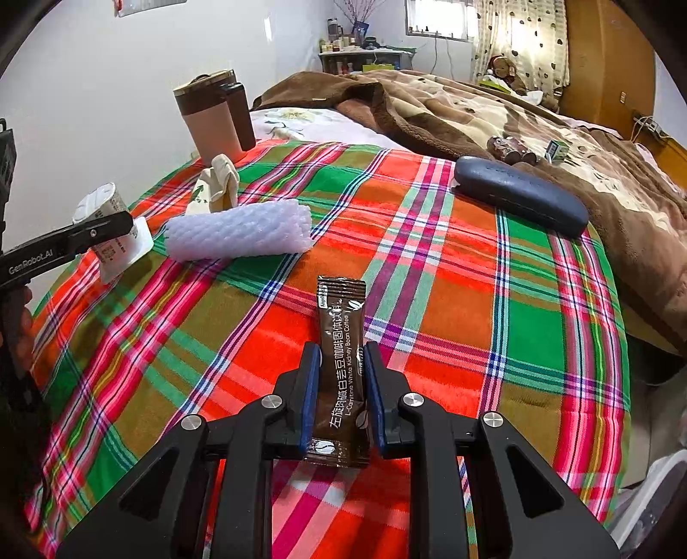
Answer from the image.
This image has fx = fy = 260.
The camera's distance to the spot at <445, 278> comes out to 0.15 meters.
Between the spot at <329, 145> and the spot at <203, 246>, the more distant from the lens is the spot at <329, 145>.
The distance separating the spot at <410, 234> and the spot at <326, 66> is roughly 2.37 meters.
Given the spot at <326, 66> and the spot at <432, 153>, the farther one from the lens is the spot at <326, 66>.
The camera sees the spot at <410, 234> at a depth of 0.18 meters.
